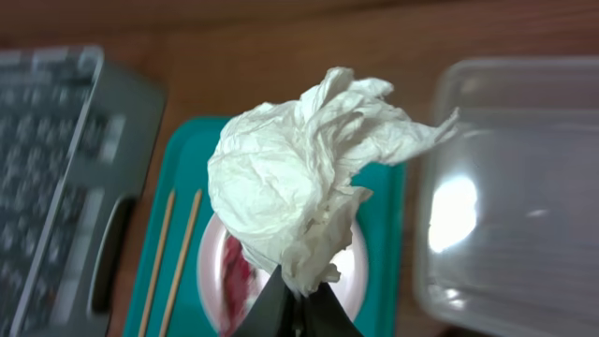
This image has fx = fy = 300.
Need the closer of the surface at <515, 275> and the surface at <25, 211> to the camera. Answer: the surface at <515, 275>
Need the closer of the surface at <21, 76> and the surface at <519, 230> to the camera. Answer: the surface at <519, 230>
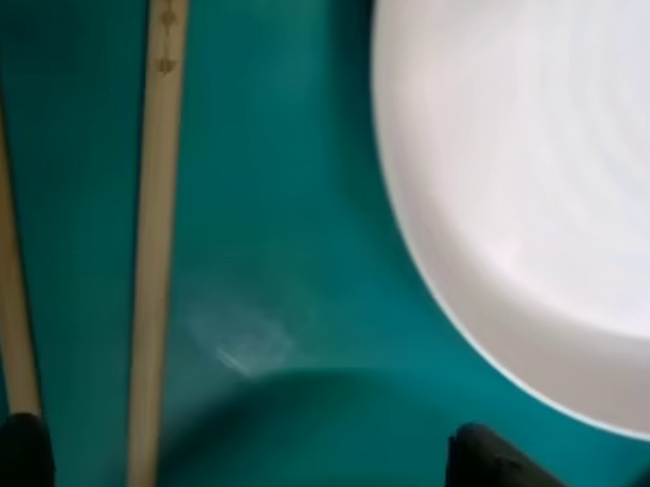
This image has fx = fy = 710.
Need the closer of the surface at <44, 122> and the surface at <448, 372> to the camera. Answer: the surface at <44, 122>
